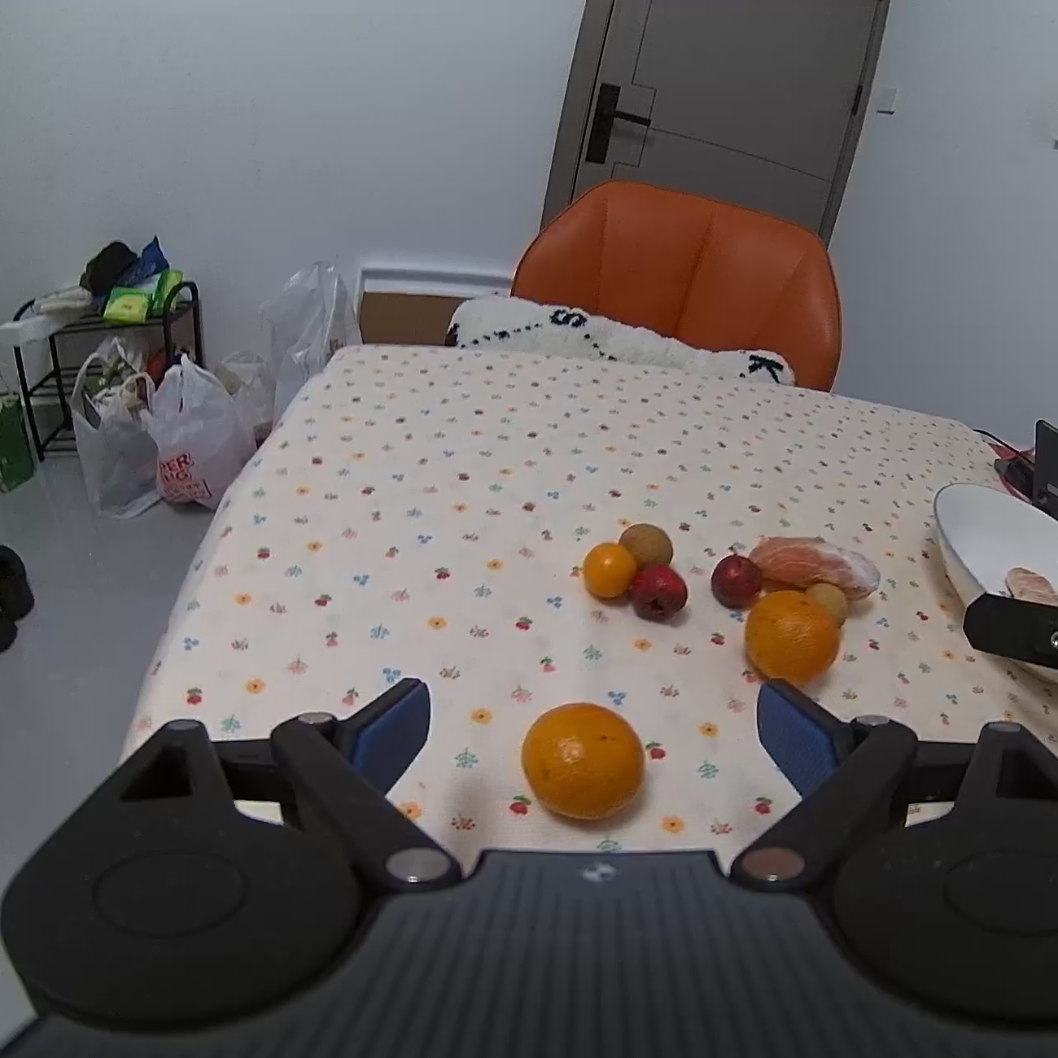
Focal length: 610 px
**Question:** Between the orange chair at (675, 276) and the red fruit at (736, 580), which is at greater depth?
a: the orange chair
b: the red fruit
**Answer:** a

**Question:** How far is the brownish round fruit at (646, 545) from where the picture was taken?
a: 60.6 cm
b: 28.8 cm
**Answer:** b

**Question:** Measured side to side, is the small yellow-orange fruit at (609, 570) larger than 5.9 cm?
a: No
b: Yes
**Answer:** a

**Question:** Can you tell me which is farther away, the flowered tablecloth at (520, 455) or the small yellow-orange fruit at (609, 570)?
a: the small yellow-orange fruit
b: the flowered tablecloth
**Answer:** b

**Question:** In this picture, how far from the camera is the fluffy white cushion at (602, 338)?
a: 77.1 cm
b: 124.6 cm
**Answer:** a

